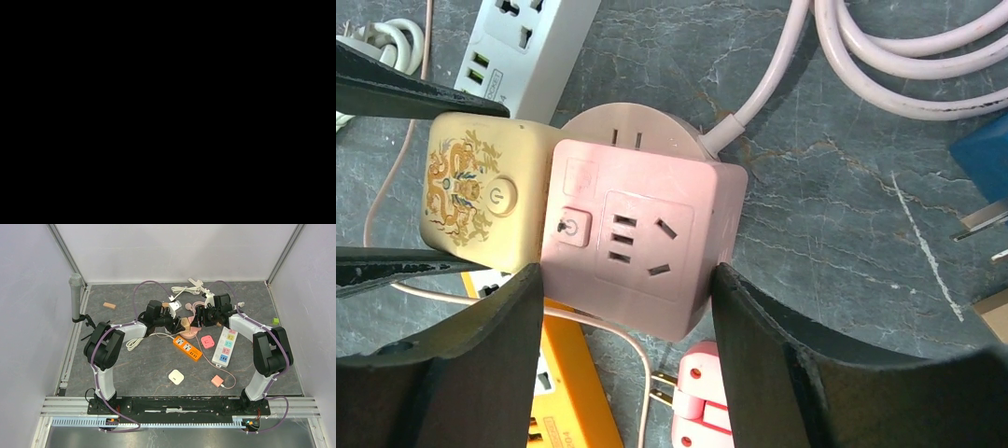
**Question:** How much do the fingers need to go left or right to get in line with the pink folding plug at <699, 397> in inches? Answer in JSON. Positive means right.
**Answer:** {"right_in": 1.4}

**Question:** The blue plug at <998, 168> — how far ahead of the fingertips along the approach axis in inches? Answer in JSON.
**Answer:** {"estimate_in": 0.6}

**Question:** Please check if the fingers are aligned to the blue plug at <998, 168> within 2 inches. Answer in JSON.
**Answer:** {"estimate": false}

